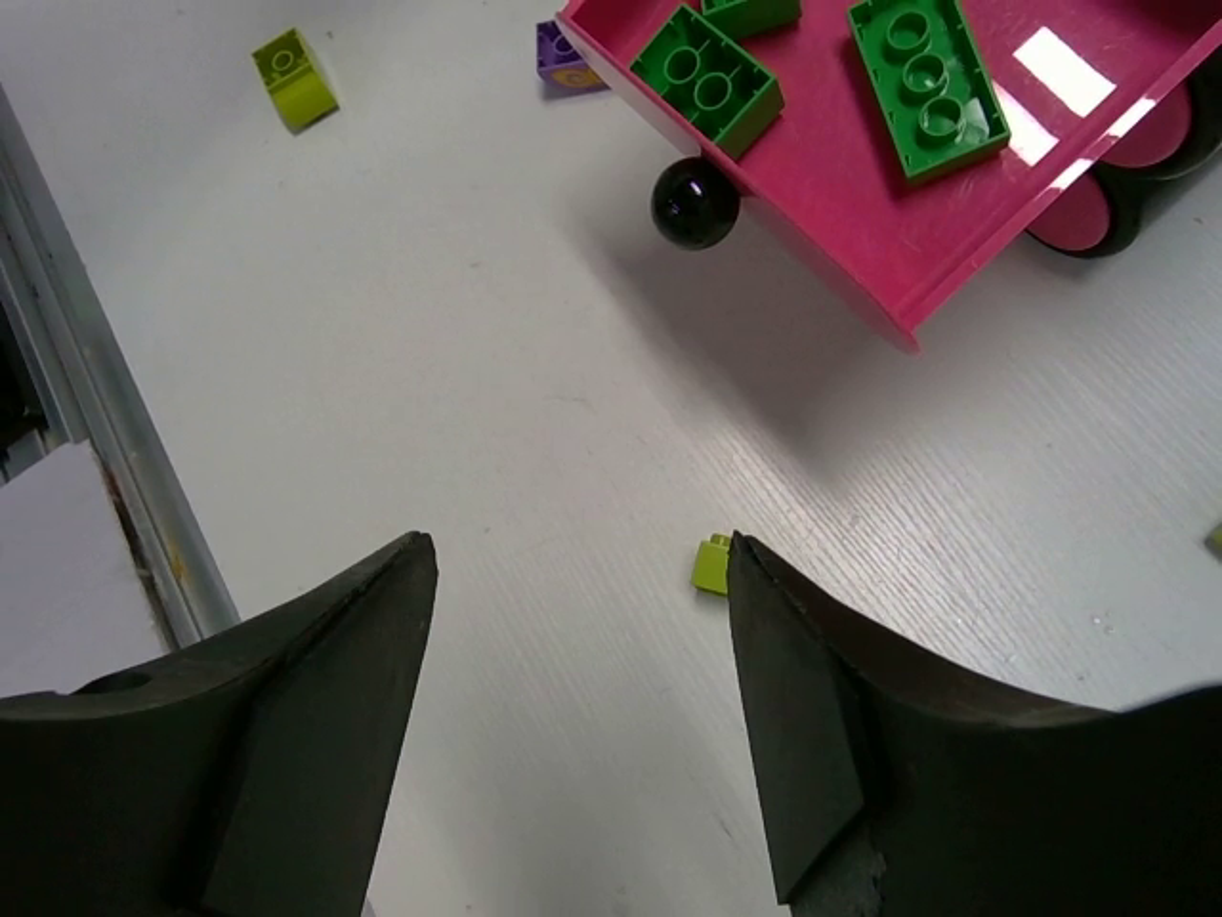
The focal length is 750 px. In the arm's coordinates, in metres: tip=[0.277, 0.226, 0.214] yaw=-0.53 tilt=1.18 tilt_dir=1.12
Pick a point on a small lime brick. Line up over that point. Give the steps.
Small lime brick: pixel (713, 564)
Spot straight below the gripper: (679, 627)
Error right in the picture ~ 0.017 m
Error up in the picture ~ 0.024 m
Picture right, in the arm's axes = (cos(yaw), sin(yaw)) = (cos(-0.53), sin(-0.53)) = (0.863, -0.506)
Picture up, in the arm's axes = (-sin(yaw), cos(yaw)) = (0.506, 0.863)
Move = error right * picture right + error up * picture up = 0.017 * (0.863, -0.506) + 0.024 * (0.506, 0.863) = (0.027, 0.012) m
New position = tip + move = (0.277, 0.226) + (0.027, 0.012) = (0.304, 0.238) m
Length of the move = sqrt(0.027**2 + 0.012**2) = 0.030 m
Lined up to begin with (within 0.02 m)? 0.030 >= 0.02, so no
